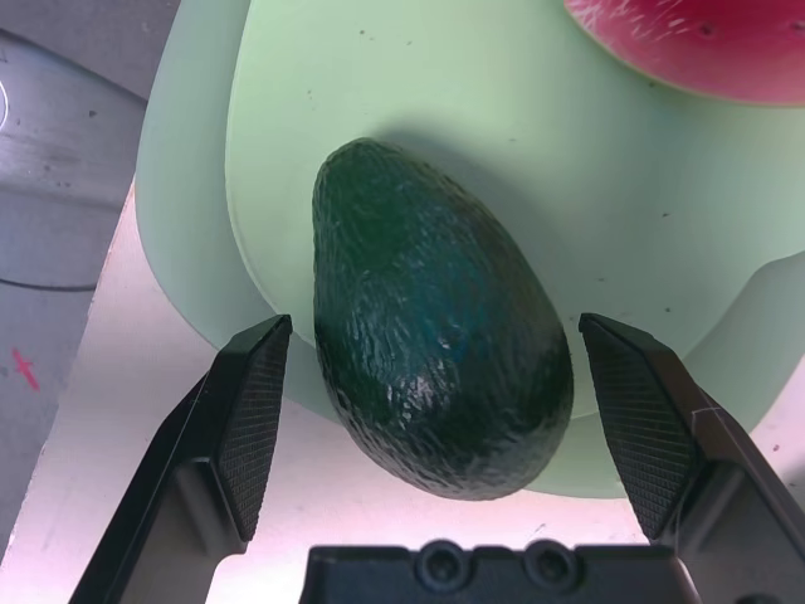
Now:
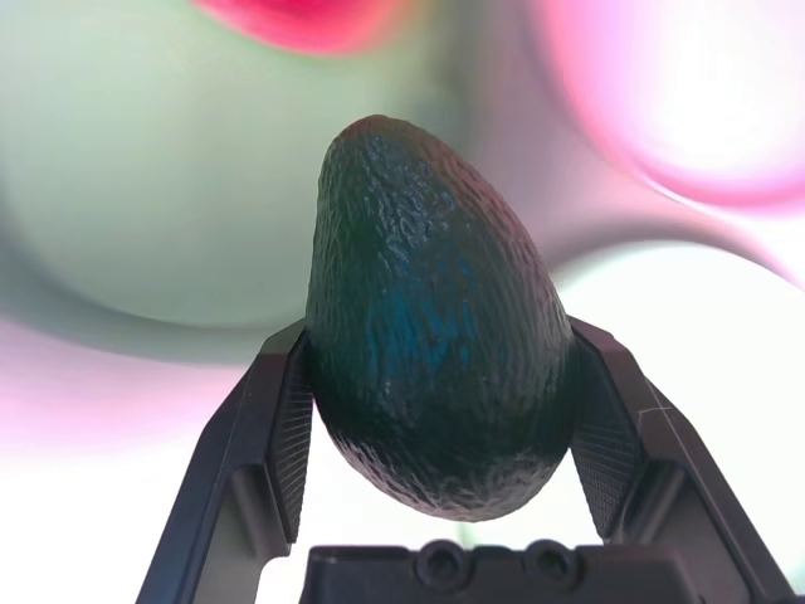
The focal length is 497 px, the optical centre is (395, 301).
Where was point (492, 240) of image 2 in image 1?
moved
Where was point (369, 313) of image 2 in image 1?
moved
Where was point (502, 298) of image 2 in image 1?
moved
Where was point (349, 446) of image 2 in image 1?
on the gripper
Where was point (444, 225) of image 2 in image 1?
moved
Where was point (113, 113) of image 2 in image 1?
[368, 104]
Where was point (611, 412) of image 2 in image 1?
on the gripper
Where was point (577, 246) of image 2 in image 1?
out of view
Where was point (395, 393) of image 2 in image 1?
moved
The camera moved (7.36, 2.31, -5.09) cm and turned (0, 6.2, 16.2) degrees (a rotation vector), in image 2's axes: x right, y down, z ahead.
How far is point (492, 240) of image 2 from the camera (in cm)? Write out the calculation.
In image 1: it moved, so can't triangulate
Depth by eye ≈ 9.9 cm
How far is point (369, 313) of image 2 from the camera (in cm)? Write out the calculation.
In image 1: it moved, so can't triangulate
Depth by eye ≈ 9.9 cm
